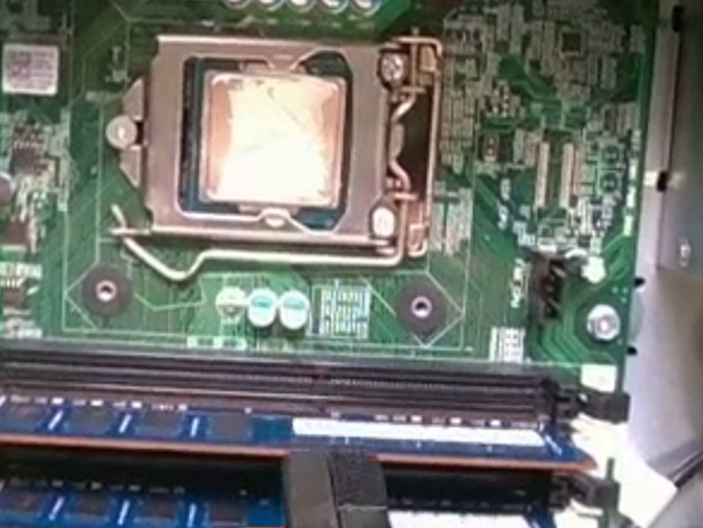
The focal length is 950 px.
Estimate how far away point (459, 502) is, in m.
0.213
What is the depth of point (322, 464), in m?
0.163
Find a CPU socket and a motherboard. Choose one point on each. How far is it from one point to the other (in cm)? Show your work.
CPU socket: at (265, 147), depth ≈ 21.6 cm
Motherboard: at (99, 3), depth ≈ 21.8 cm
Difference in the image plane ≈ 5.1 cm
Depth difference = 21.8 − 21.6 = 0.2 cm
Total distance = √(difference in the image plane² + depth difference²) = √(5.1² + 0.2²) = 5.1 cm
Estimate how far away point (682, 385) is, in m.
0.235
